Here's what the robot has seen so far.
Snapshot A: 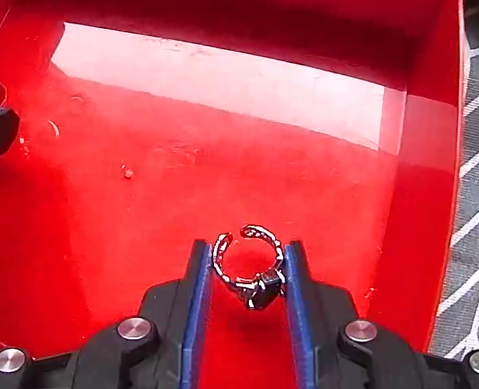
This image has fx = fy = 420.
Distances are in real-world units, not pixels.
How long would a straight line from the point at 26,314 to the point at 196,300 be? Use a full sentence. A string stretched from the point at 26,314 to the point at 196,300 would measure 4 inches.
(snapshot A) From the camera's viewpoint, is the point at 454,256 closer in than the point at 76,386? No.
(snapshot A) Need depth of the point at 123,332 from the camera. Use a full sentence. Seen from the camera, the point at 123,332 lies at a depth of 3 inches.
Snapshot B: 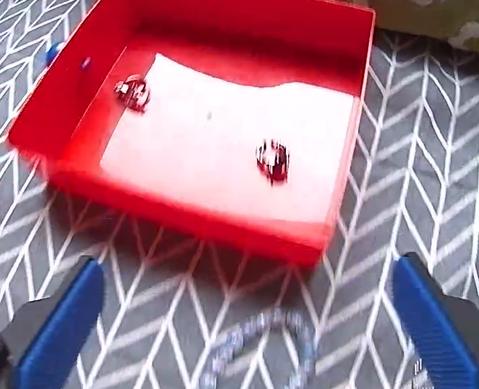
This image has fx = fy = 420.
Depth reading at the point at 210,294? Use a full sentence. The point at 210,294 has a depth from the camera of 10 inches.
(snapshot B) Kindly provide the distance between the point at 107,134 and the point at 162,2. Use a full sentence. The direct distance between the point at 107,134 and the point at 162,2 works out to 5 inches.
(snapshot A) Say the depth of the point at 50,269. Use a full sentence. The distance from the camera to the point at 50,269 is 6 inches.
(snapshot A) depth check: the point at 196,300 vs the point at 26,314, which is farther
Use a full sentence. Between the point at 196,300 and the point at 26,314, the one lying at greater depth is the point at 26,314.
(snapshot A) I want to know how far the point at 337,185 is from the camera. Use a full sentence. The z-distance from the camera to the point at 337,185 is 6 inches.
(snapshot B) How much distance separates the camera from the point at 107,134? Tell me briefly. The camera depth at the point at 107,134 is 12 inches.
